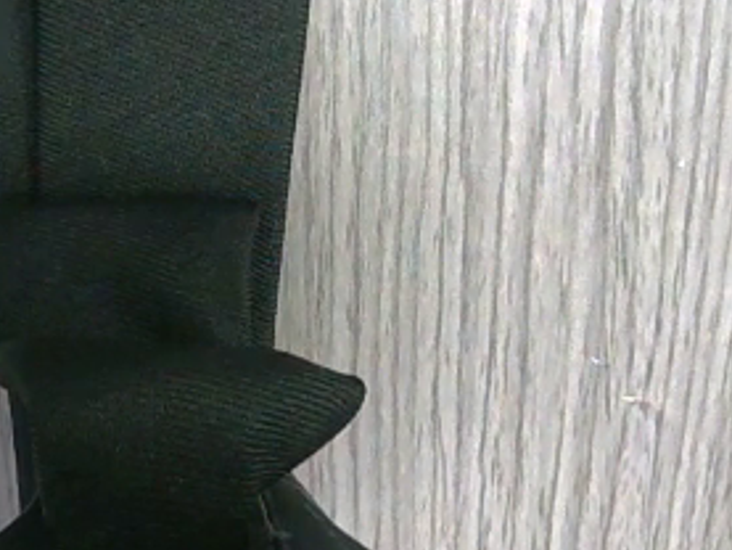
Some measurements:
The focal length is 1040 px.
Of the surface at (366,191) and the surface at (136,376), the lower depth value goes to the surface at (136,376).
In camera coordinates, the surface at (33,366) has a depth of 0.118m.
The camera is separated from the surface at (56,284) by 0.126m.
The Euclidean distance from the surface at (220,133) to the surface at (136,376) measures 0.035m.
